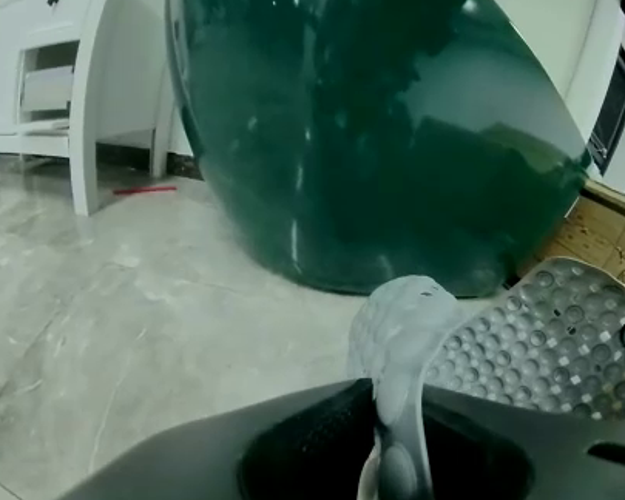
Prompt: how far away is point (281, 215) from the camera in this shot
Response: 0.405 m.

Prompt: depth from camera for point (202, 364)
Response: 0.296 m.

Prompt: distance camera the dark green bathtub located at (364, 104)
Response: 0.271 m.

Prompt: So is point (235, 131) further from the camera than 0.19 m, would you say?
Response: Yes.

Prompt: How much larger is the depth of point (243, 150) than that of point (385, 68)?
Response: 0.122 m.

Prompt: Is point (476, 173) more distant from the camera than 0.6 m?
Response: No.

